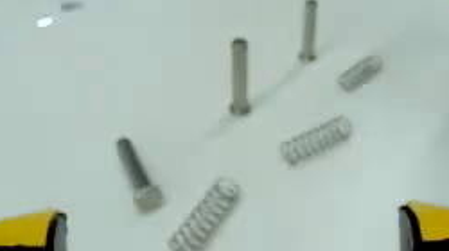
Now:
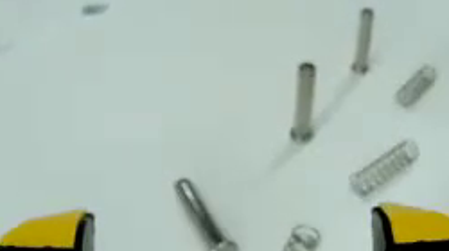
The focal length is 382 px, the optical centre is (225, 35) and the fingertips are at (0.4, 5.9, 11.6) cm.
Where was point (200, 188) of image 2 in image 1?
[137, 147]
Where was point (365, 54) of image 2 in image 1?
[312, 44]
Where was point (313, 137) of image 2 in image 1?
[251, 111]
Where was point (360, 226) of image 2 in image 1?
[286, 189]
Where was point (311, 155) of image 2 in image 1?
[247, 126]
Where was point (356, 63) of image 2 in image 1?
[303, 52]
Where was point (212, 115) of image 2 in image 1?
[161, 92]
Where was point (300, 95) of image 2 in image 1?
[235, 71]
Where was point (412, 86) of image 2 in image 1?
[355, 72]
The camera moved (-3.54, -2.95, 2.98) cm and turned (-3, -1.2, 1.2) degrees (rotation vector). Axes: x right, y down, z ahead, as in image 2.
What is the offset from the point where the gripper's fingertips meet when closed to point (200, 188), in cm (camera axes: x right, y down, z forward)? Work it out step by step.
Same point in image 1: (137, 147)
Lens distortion: large, but it has little effect on this depth
Without the rotation = (137, 147) rotated by (3, 1.2, -1.2) degrees = (149, 127)
Shift in y = 127 - 188 = -61 px
Pixels from centre = 127 - 35 = 92 px
Depth = (focal length · move down - pixels from centre · move ahead) / shift = (382 · (-2.95) - 92 · 2.98) / (-61) = (-1126.9 - 274.16) / (-61) = -1401.06 / (-61) = 23.0 cm
Right of the camera ≈ -1.6 cm
Down from the camera ≈ 9.8 cm
From the fingertips = (right, down, depth) - fingertips = (-1.6, 9.8, 23.0) - (0.4, 5.9, 11.6) = (-2.0, 3.9, 11.4) cm
Between the fingers? no
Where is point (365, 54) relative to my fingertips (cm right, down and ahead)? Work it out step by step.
Same point in image 1: (312, 44)
Lens distortion: too large to triangulate
Depth ≈ 31.5 cm
Right of the camera ≈ 12.1 cm
Down from the camera ≈ 1.7 cm
From the fingertips = (right, down, depth) - fingertips = (12.1, 1.7, 31.5) - (0.4, 5.9, 11.6) = (11.7, -4.2, 19.9) cm
Between the fingers? no
